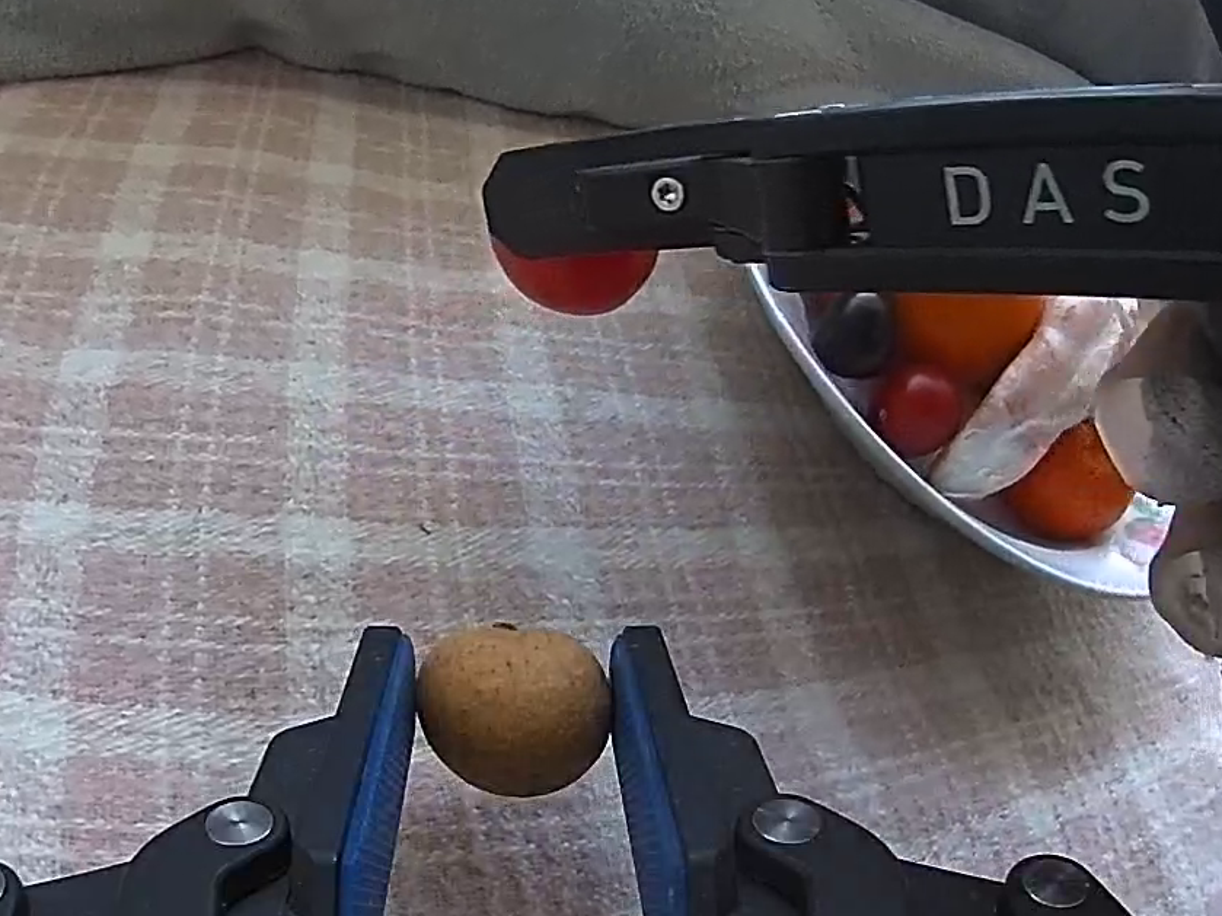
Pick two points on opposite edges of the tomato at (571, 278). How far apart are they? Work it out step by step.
Physical size ≈ 2.4 cm
Edges: (506, 274), (642, 284)
Apparent size = √((642 − 506)² + (284 − 274)²) = 136 px
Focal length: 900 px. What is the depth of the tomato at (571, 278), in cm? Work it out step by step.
Distance from the camera = focal length × physical size ÷ apparent size = 900 × 2.4 ÷ 136 = 15.9 cm
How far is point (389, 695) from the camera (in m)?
0.105
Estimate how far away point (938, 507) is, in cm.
17.3
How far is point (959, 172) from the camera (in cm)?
7.5
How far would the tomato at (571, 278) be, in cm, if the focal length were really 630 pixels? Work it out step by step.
Distance from the camera = focal length × physical size ÷ apparent size = 630 × 2.4 ÷ 136 = 11.1 cm
